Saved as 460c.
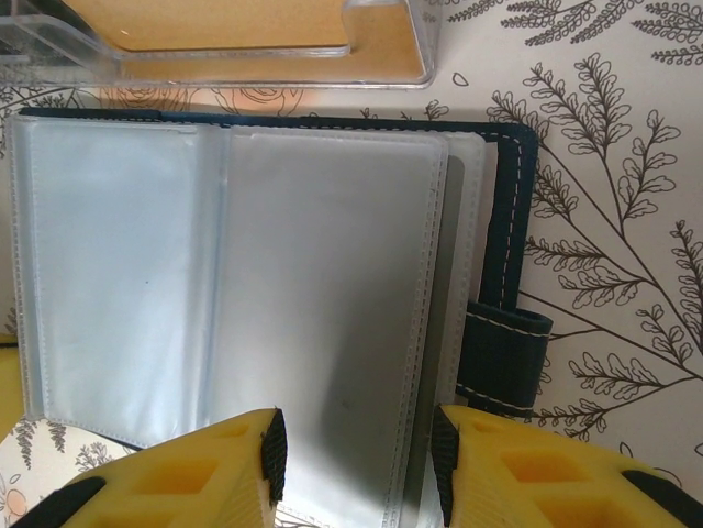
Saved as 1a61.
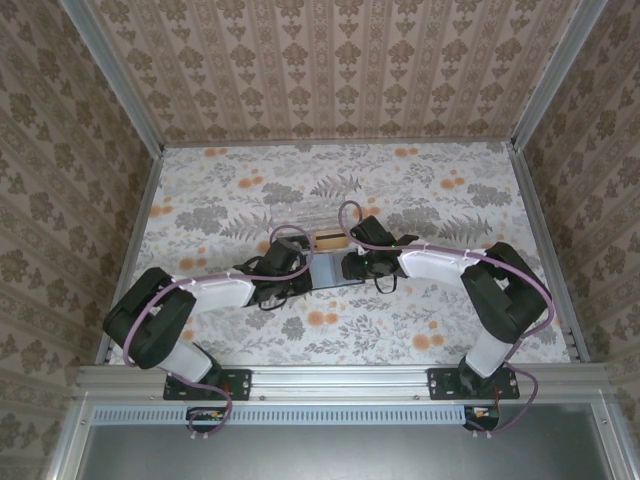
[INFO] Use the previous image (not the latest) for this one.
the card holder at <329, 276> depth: 102 millimeters
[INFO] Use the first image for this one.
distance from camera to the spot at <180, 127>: 113 millimeters
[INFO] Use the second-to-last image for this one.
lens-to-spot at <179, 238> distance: 116 millimeters
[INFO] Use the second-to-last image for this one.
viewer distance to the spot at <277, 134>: 105 millimeters
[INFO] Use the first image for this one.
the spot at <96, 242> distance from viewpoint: 124 millimeters
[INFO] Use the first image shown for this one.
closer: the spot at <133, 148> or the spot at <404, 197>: the spot at <404, 197>
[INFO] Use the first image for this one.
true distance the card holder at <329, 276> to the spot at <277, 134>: 37 millimeters
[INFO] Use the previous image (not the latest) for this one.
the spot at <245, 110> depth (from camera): 120 millimeters
